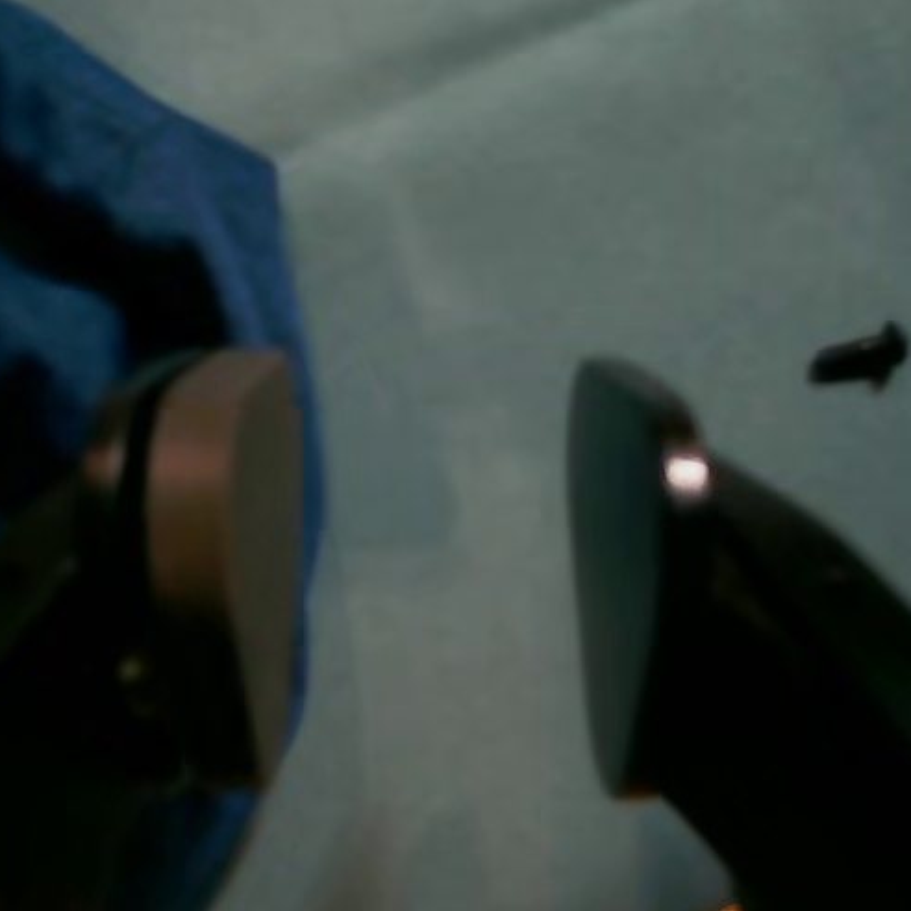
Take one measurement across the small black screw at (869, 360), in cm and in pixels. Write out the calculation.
Real span ≈ 2.0 cm
Opposite edges: (813, 383), (907, 346)
Span in pixels = √((907 - 813)² + (383 - 346)²) = 101 px
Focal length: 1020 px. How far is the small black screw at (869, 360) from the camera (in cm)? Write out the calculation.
Distance = focal length × real span / span in pixels = 1020 × 2.0 / 101 = 20.2 cm
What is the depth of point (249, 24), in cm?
20.1
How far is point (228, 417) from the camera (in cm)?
8.8
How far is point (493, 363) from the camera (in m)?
0.193
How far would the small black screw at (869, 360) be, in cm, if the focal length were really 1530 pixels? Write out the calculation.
Distance = focal length × real span / span in pixels = 1530 × 2.0 / 101 = 30.3 cm
